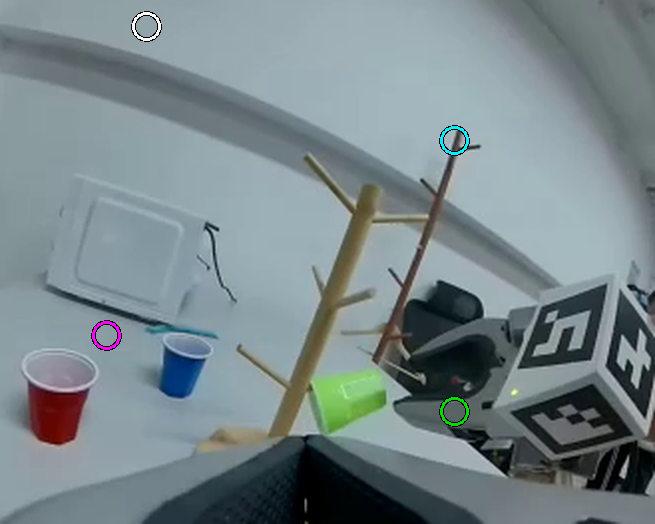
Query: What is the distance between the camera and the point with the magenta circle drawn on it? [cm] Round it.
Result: 44
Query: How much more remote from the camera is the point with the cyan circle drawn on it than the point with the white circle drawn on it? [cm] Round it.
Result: 35
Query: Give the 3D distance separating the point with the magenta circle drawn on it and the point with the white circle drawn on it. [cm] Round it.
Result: 111
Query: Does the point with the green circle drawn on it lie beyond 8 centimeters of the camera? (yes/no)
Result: yes
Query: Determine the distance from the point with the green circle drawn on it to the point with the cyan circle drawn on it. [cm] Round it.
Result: 124
